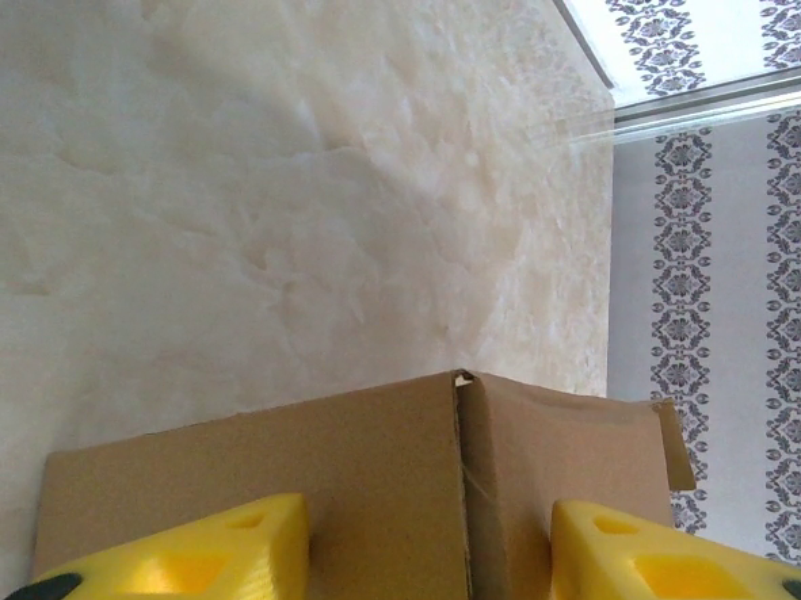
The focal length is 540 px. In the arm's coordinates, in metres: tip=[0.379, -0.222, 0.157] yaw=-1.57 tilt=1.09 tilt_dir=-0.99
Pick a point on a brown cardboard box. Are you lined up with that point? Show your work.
Brown cardboard box: pixel (420, 473)
Where the gripper would land, going straight down: (429, 524)
Gap right in the picture ≈ -0.010 m
Gap up in the picture ≈ 0.011 m
Picture right, in the arm's axes = (cos(yaw), sin(yaw)) = (cos(-1.57), sin(-1.57)) = (0.001, -1.000)
Picture up, in the arm's axes = (-sin(yaw), cos(yaw)) = (1.000, 0.001)
Move = gap right * picture right + gap up * picture up = -0.010 * (0.001, -1.000) + 0.011 * (1.000, 0.001) = (0.011, 0.010) m
New position = tip + move = (0.379, -0.222) + (0.011, 0.010) = (0.390, -0.212) m
Distance to move = sqrt(0.011^2 + 0.010^2) = 0.015 m
Lined up (within 0.02 m)? 0.015 < 0.02, so yes
